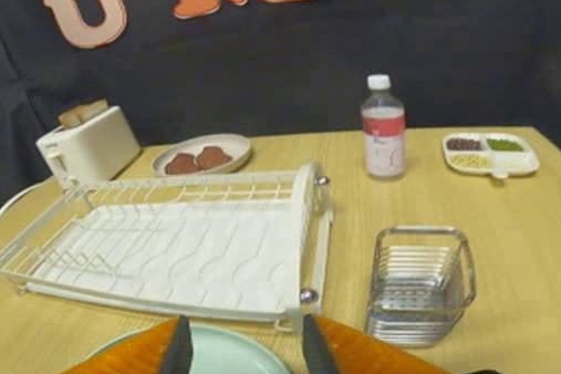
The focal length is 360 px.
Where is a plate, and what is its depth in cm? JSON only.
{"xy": [234, 144], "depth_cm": 70.1}
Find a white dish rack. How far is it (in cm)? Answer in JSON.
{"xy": [179, 243], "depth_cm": 46.5}
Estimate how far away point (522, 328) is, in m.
0.23
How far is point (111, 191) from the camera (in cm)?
65.9
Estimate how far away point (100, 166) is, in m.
0.69
